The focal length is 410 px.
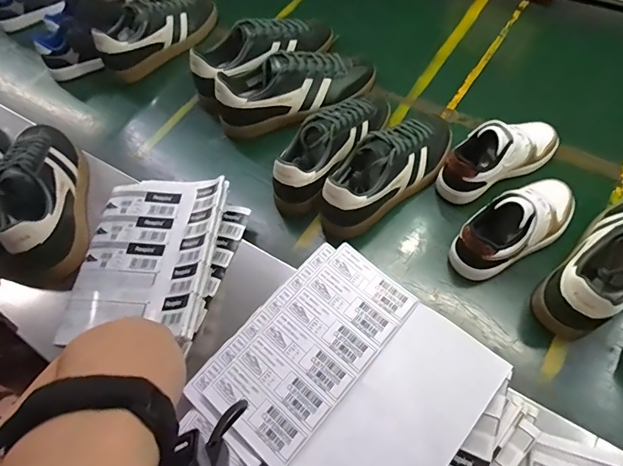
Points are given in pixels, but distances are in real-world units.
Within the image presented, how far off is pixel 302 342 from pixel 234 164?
0.36m

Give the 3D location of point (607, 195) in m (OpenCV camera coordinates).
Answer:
(0.424, -0.054, 0.595)

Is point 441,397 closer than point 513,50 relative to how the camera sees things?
Yes

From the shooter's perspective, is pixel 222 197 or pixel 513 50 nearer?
pixel 222 197

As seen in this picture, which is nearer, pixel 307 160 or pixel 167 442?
pixel 167 442

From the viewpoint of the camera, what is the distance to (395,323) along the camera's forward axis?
494mm

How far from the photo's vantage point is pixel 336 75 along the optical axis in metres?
0.70

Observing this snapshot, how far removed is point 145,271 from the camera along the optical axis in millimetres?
548

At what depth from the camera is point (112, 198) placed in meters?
0.62

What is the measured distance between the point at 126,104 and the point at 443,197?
65.6 centimetres

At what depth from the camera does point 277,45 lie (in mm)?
725

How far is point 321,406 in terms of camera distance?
449 mm

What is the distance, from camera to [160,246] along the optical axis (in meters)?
0.57

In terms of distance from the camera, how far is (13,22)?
0.92 metres

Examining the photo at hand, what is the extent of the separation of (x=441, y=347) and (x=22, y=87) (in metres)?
0.95

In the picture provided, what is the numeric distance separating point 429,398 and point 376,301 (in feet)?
0.40

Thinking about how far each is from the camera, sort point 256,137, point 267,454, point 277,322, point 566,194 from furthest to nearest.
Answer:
point 256,137 → point 566,194 → point 277,322 → point 267,454

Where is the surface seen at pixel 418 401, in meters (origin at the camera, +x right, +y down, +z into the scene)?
(0.116, 0.184, 0.451)

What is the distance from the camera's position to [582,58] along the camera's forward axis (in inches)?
29.58

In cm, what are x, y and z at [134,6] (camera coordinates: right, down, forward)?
(-33.1, -42.5, 77.3)

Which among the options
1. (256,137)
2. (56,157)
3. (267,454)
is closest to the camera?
(267,454)

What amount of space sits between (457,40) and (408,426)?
2.300 ft

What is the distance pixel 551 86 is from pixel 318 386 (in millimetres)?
686
